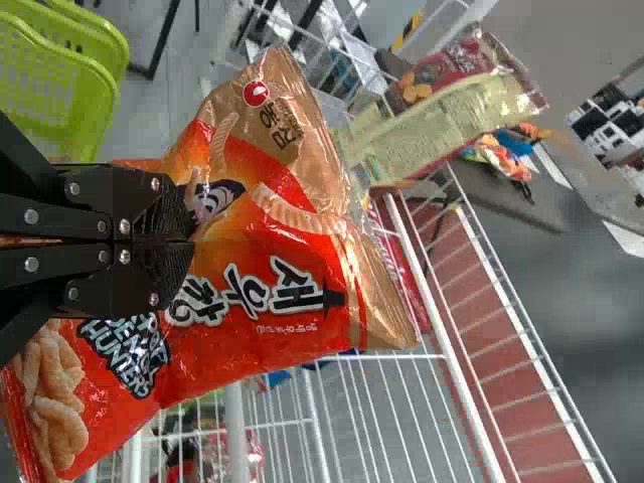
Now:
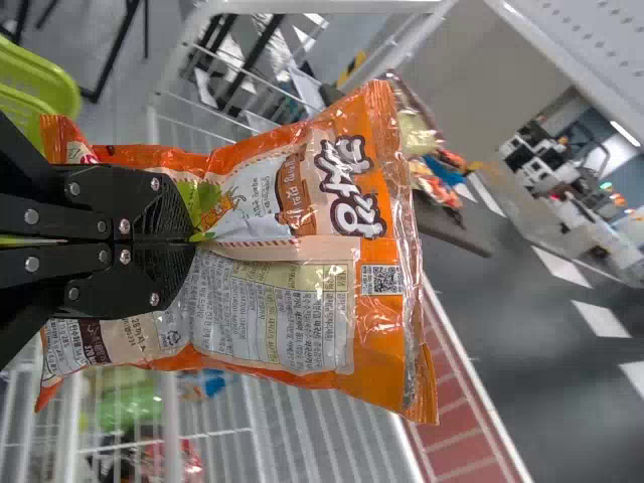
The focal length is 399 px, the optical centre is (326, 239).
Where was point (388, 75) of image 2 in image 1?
[476, 30]
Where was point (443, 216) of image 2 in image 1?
[510, 191]
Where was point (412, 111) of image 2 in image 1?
[504, 71]
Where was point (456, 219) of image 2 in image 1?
[524, 194]
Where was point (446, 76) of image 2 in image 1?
[516, 34]
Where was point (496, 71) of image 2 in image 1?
[576, 25]
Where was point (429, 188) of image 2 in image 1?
[496, 160]
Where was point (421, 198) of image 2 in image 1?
[486, 172]
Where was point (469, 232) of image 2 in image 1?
[537, 208]
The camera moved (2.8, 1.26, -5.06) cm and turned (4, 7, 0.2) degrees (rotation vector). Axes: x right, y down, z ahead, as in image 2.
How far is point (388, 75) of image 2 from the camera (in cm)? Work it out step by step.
Match in image 1: (476, 30)
Lens distortion: small
Without the rotation = (476, 30) rotated by (-4, -7, -0.2) degrees = (418, 71)
Shift in x = 418 - 388 = 30 px
Pixels from centre = 418 - 326 = 92 px
Depth = (focal length * move right - pixels from centre * move ahead) / shift = (399 * 2.8 - 92 * (-5.06)) / 30 = (1117.2 - (-465.52)) / 30 = 1582.72 / 30 = 52.8 cm
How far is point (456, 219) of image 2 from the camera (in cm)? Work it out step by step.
Match in image 1: (524, 194)
Lens distortion: small
Without the rotation = (524, 194) rotated by (-4, -7, -0.2) degrees = (465, 223)
Shift in x = 465 - 456 = 9 px, too small to triangulate
Depth ≈ 163.6 cm
